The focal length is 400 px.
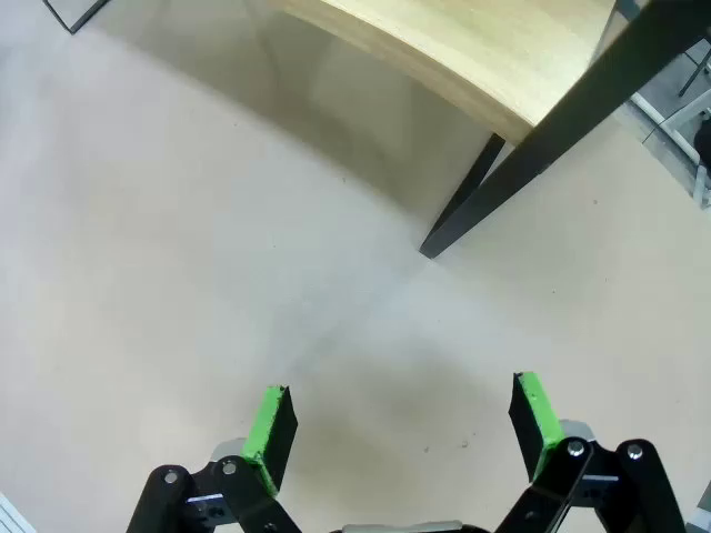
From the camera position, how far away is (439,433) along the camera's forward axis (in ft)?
0.745

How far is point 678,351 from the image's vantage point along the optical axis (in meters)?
0.232

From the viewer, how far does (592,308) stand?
0.775 feet

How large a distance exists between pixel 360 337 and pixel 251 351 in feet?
0.213

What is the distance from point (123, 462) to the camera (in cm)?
22.2

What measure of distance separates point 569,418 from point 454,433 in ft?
0.262

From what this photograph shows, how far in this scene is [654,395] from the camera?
0.228 meters

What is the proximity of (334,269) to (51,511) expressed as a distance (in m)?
0.292

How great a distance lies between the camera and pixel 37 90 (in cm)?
25.6

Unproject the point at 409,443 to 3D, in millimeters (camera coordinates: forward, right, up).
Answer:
(226, 36, -98)

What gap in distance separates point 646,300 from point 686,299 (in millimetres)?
48

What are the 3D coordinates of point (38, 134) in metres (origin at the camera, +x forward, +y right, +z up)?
(0.251, -0.258, 0.120)

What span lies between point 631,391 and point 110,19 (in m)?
0.517

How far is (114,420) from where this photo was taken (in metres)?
0.226

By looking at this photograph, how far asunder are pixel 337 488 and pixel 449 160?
215 millimetres

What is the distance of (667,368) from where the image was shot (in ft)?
0.756

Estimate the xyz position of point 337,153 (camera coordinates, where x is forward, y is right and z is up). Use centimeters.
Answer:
(24.7, -0.7, 7.9)

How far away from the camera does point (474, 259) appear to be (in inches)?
9.44
